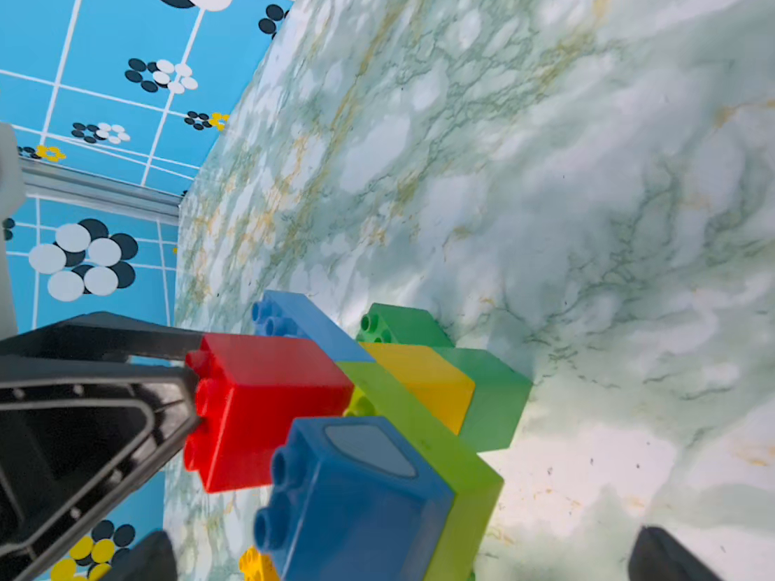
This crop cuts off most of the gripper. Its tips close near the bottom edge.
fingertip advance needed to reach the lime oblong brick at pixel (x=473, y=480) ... 23 millimeters
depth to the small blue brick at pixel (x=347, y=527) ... 105 millimeters
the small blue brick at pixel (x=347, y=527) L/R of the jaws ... left
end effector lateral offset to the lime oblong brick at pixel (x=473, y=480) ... 20 millimeters to the right
